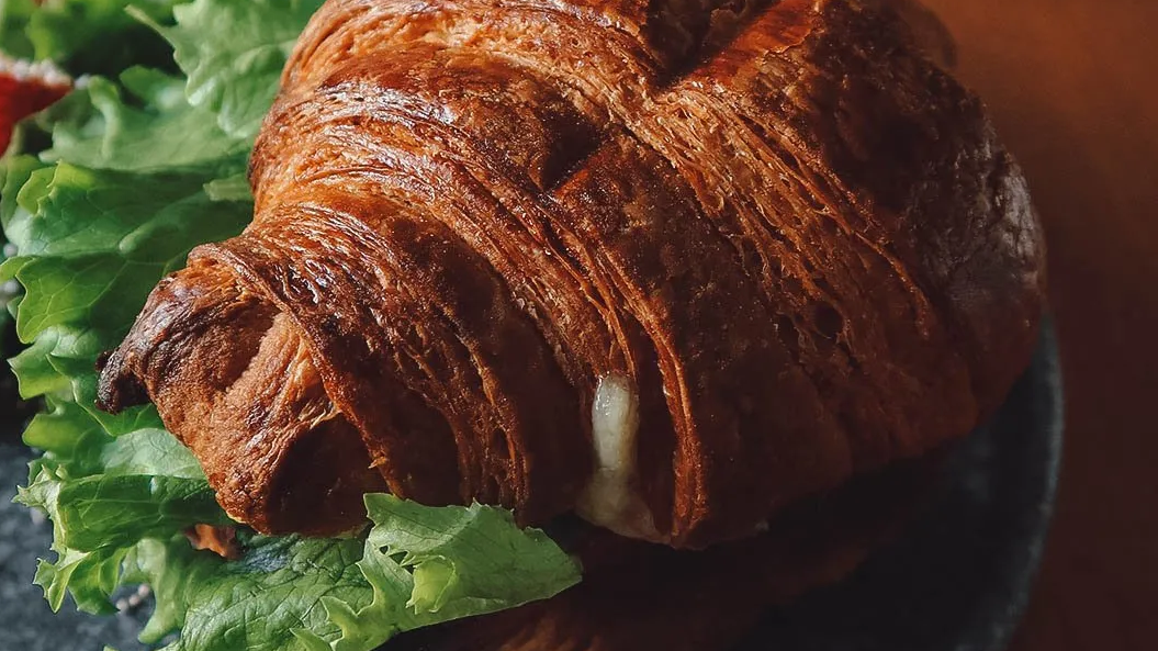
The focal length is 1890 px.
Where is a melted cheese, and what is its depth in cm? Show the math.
Location: (616, 462)
Edge pixels: (611, 374), (617, 532)
Apparent span = sqrt((617 - 611)^2 + (532 - 374)^2) = 158 px
Real span ≈ 2.1 cm
Distance = focal length * real span / apparent span = 1890 * 2.1 / 158 = 25.1 cm
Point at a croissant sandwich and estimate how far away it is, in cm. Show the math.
Location: (607, 266)
Edge pixels: (110, 361), (1026, 203)
Apparent span = sqrt((1026 - 110)^2 + (361 - 203)^2) = 930 px
Real span ≈ 12.6 cm
Distance = focal length * real span / apparent span = 1890 * 12.6 / 930 = 25.6 cm
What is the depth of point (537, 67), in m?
0.261
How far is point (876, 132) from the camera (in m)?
0.258
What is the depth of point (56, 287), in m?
0.290
